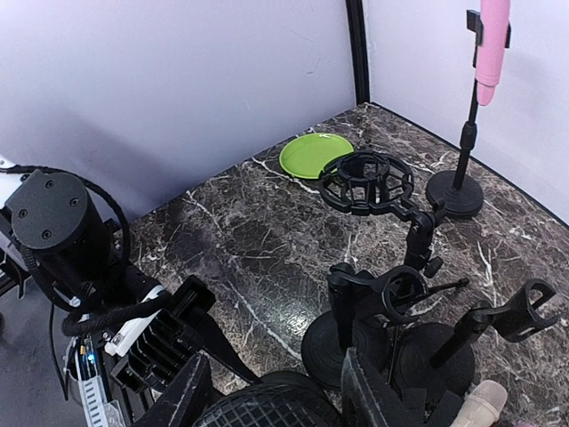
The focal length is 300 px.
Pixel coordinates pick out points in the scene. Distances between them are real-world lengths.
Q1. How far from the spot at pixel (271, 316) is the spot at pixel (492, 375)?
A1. 31.3 cm.

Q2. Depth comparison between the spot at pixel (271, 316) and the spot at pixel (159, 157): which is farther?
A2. The spot at pixel (159, 157).

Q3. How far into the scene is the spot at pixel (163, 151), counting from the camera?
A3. 61.4 cm.

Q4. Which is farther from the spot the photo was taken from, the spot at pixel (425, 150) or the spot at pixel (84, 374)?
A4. The spot at pixel (425, 150).

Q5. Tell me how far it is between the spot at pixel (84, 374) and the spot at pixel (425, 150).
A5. 75.9 cm.

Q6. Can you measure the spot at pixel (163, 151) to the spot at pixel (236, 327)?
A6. 40.5 cm.

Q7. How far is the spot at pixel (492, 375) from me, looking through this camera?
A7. 27.6 cm.

